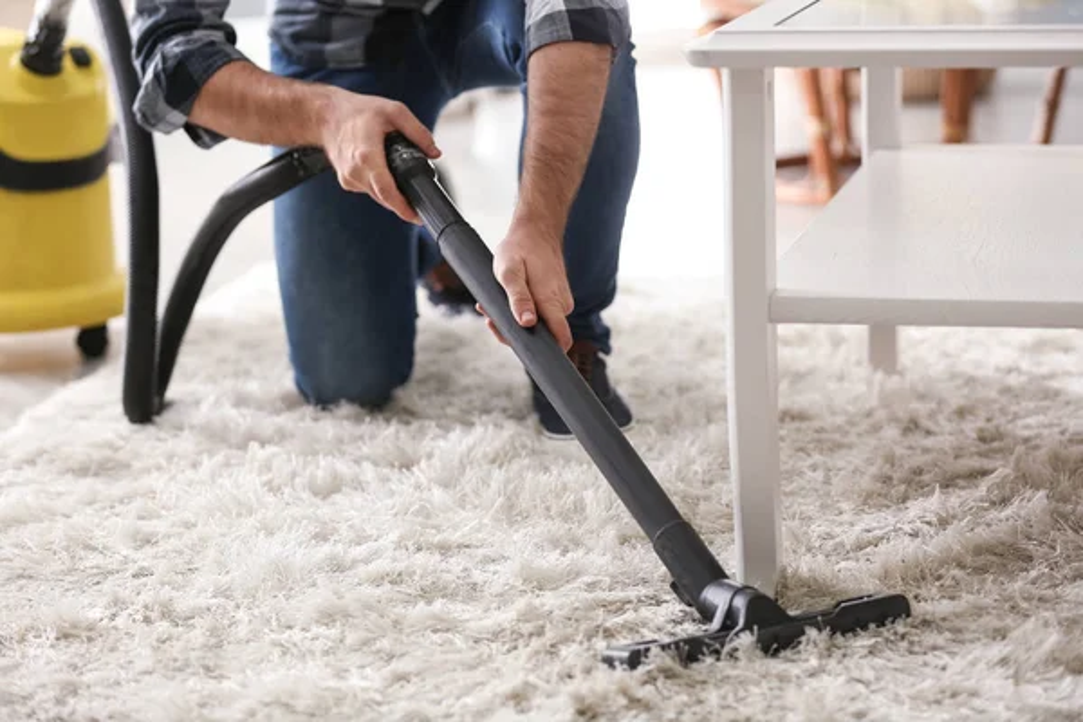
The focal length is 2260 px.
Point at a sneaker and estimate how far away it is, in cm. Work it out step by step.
Location: (596, 383)
Opposite edges: (542, 428), (607, 374)
Size in pixels = √((607 - 542)² + (428 - 374)²) = 85 px
Real size ≈ 9.7 cm
Depth = focal length × real size / size in pixels = 2260 × 9.7 / 85 = 257.9 cm
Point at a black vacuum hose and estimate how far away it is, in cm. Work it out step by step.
Location: (217, 239)
Opposite edges: (156, 401), (296, 148)
Size in pixels = √((296 - 156)² + (401 - 148)²) = 289 px
Real size ≈ 31.9 cm
Depth = focal length × real size / size in pixels = 2260 × 31.9 / 289 = 249.5 cm
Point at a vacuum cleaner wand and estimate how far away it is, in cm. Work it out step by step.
Location: (621, 455)
Opposite edges: (387, 141), (777, 650)
Size in pixels = √((777 - 387)² + (650 - 141)²) = 641 px
Real size ≈ 56.5 cm
Depth = focal length × real size / size in pixels = 2260 × 56.5 / 641 = 199.2 cm
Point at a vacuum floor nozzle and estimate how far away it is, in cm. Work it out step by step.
Location: (764, 630)
Opposite edges: (601, 659), (908, 605)
Size in pixels = √((908 - 601)² + (659 - 605)²) = 312 px
Real size ≈ 26.7 cm
Depth = focal length × real size / size in pixels = 2260 × 26.7 / 312 = 193.4 cm
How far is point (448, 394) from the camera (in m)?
2.71
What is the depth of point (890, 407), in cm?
255.3
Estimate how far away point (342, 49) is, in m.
2.59
